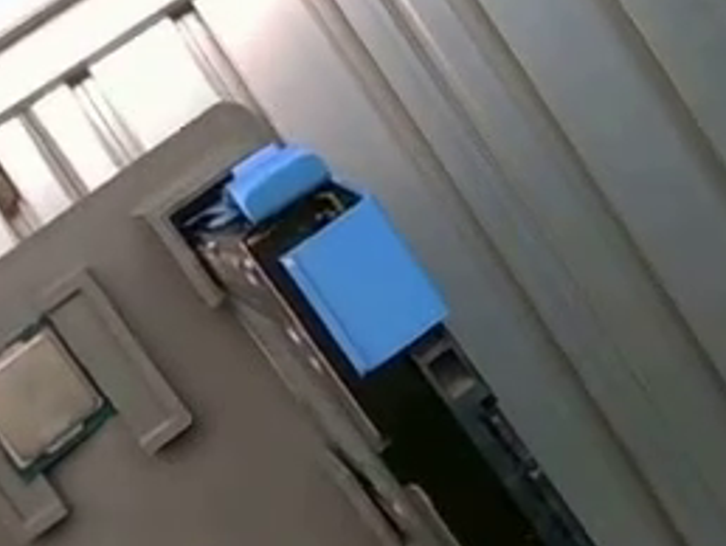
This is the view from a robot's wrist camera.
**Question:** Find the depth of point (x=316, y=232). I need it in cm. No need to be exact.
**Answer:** Roughly 20 centimetres.

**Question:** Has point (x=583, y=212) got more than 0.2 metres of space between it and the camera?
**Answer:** Yes.

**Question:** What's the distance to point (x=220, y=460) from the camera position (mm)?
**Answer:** Roughly 352 millimetres.

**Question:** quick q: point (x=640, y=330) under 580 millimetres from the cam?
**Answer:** Yes.

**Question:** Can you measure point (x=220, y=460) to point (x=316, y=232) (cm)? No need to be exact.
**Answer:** Roughly 17 centimetres.

